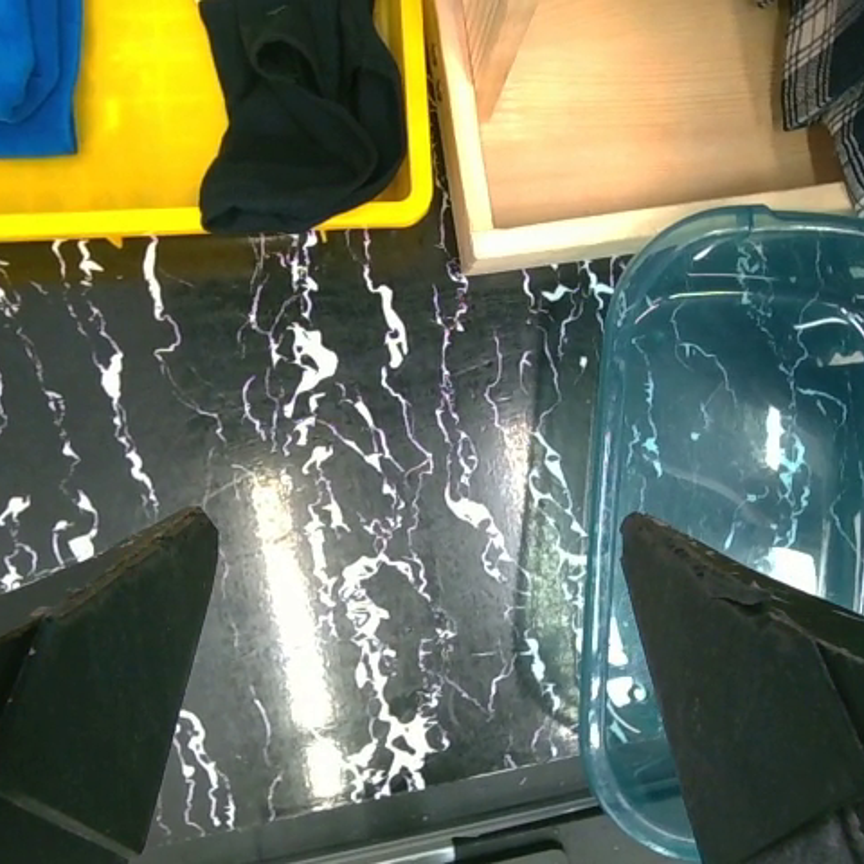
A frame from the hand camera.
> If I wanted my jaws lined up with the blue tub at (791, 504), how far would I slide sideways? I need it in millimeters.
Approximately 243 mm to the right.
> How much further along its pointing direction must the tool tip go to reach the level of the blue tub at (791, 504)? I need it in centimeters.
19.1 cm along the approach axis.
